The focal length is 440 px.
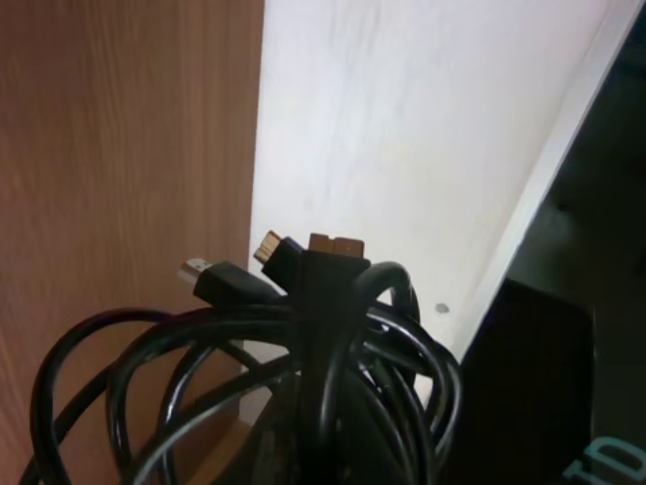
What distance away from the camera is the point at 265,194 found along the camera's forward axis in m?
0.686

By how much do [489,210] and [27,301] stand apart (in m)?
0.501

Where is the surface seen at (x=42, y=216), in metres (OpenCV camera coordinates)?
(-0.245, -0.023, 0.381)

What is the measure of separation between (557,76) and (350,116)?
0.772ft

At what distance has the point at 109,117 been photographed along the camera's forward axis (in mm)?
402

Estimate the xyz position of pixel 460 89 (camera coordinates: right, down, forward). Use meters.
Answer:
(0.153, -0.169, 0.481)

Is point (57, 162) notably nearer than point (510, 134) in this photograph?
Yes

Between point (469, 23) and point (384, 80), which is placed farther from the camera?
point (384, 80)

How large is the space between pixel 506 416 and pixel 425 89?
2.727ft

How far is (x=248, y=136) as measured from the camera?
24.41 inches

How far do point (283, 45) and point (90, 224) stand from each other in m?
0.319

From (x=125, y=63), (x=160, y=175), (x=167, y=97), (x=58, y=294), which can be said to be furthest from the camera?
(x=160, y=175)

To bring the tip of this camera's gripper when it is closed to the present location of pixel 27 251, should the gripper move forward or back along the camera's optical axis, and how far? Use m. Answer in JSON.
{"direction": "forward", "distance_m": 0.285}

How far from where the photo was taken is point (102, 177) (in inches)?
16.62

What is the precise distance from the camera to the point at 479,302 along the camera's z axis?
0.611 meters

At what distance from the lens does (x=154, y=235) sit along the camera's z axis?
523 mm

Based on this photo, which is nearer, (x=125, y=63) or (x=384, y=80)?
(x=125, y=63)

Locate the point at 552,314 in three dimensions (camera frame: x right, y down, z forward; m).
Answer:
(0.735, 0.231, 1.387)

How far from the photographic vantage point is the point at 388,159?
56.2cm

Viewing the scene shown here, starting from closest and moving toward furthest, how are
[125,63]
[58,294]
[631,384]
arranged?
[125,63] < [58,294] < [631,384]

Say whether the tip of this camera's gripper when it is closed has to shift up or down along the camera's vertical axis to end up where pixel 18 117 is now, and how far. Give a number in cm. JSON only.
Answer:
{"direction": "up", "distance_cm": 12.8}

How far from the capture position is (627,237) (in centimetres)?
217.4

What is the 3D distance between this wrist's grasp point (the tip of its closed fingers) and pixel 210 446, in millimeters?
1006

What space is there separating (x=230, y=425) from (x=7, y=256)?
0.794 m

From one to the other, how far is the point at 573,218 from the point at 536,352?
4.387 ft

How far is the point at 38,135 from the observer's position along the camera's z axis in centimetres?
35.0

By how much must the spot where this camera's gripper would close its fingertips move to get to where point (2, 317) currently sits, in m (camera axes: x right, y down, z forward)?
(-0.282, 0.032, 0.287)
